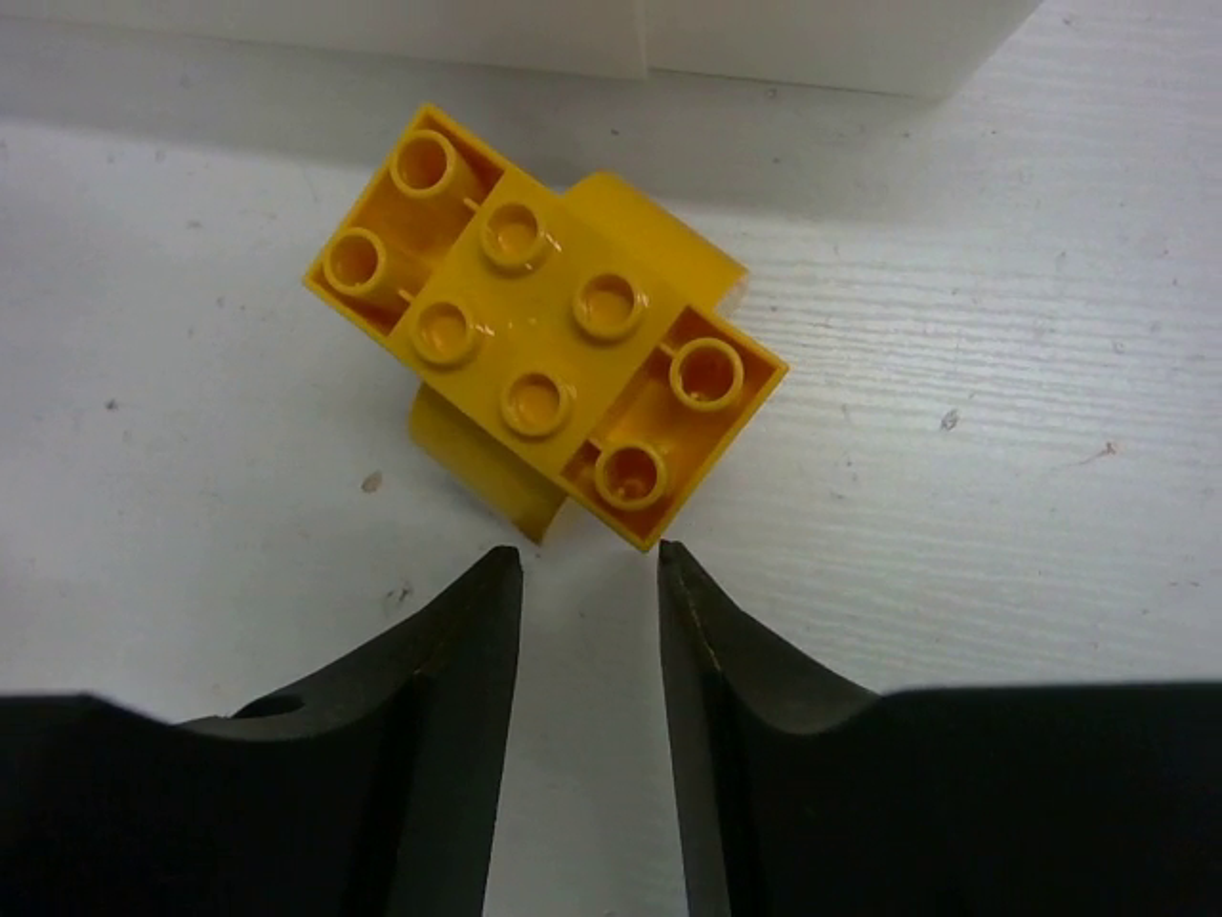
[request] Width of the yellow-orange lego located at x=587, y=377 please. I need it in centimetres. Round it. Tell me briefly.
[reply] The width across the yellow-orange lego located at x=587, y=377 works out to 6 centimetres.
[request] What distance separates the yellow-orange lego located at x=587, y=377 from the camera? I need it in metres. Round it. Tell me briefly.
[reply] From the lens, the yellow-orange lego located at x=587, y=377 is about 0.10 metres away.
